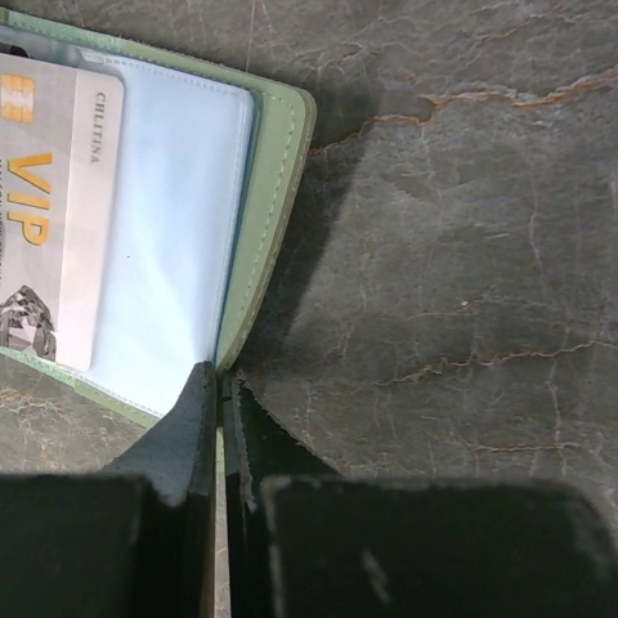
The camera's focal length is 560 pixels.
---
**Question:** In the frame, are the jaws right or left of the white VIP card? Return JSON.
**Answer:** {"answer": "right"}

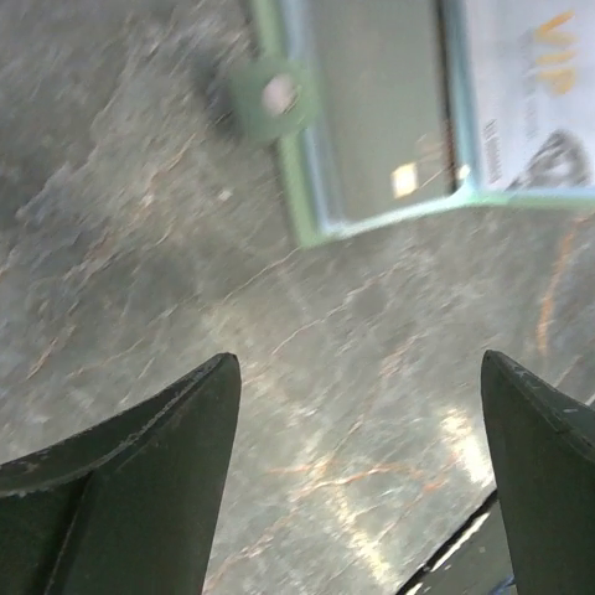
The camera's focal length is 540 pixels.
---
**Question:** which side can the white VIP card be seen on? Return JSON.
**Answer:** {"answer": "right"}

